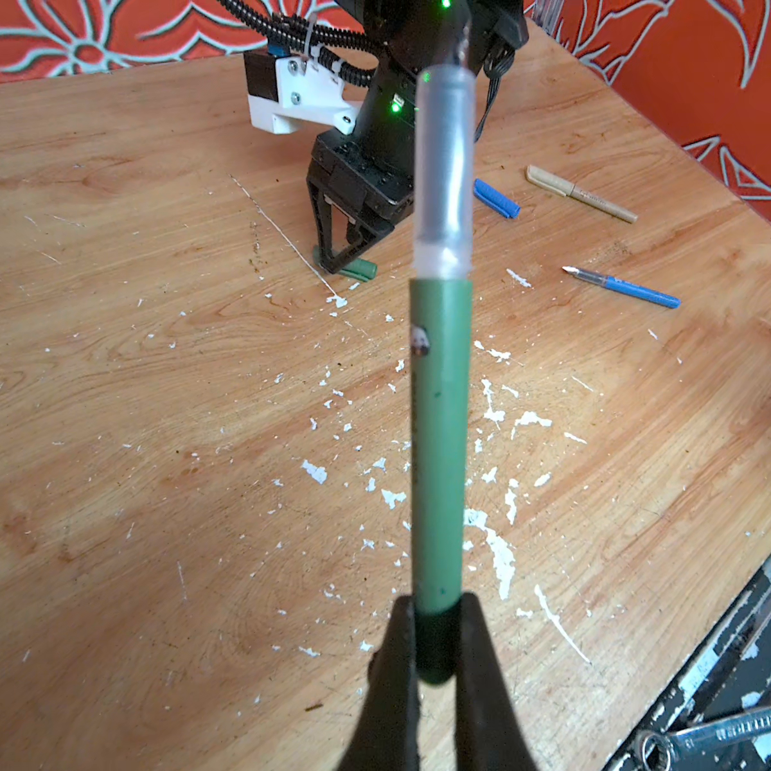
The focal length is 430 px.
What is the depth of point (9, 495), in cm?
25.9
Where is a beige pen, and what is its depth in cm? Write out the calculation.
Location: (536, 175)
Opposite edges: (526, 171), (636, 220)
Size in the image = sqrt((636 - 526)**2 + (220 - 171)**2) = 120 px
Actual size ~ 13.8 cm
Distance = focal length * actual size / size in the image = 430 * 13.8 / 120 = 49.5 cm
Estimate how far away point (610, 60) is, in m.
0.726
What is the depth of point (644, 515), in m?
0.329
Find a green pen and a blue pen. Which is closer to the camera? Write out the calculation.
Green pen: pixel (441, 290), depth ~ 8.1 cm
Blue pen: pixel (591, 277), depth ~ 43.8 cm
Compare the depths: 8.1 < 43.8
Closer: green pen
